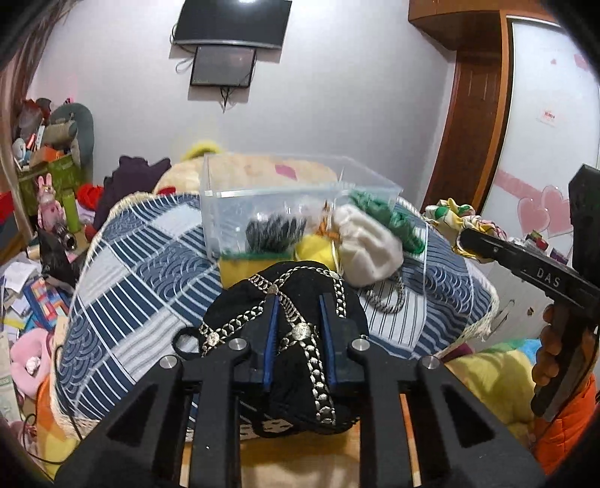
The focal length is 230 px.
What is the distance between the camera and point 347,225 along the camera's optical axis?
21.1 cm

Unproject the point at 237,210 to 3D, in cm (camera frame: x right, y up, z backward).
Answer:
(-6.3, 3.2, -22.2)

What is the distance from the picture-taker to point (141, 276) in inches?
7.86

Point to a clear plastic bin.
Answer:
[262, 202]

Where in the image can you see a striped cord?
(386, 296)

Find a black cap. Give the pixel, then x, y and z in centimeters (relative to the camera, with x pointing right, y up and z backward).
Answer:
[288, 304], at (-0.6, -3.2, -11.8)

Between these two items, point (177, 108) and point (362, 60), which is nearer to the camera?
point (177, 108)

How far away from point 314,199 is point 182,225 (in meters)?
0.180

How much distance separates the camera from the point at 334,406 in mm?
77

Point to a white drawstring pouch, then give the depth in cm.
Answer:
[369, 244], 20.1 cm

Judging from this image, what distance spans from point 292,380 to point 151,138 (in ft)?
5.530

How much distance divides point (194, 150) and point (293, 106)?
75.2cm

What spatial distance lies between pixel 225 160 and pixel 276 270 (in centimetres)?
26.2

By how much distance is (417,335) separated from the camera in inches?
7.06

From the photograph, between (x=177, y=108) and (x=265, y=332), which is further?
(x=177, y=108)

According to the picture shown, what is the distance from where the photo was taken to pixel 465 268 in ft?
0.885

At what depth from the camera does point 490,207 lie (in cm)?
99.4

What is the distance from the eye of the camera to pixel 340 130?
5.318 feet

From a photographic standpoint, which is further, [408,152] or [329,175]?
[408,152]

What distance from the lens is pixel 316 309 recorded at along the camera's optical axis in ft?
0.379

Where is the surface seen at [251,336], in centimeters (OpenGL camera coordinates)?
(-2.0, -3.7, -8.5)
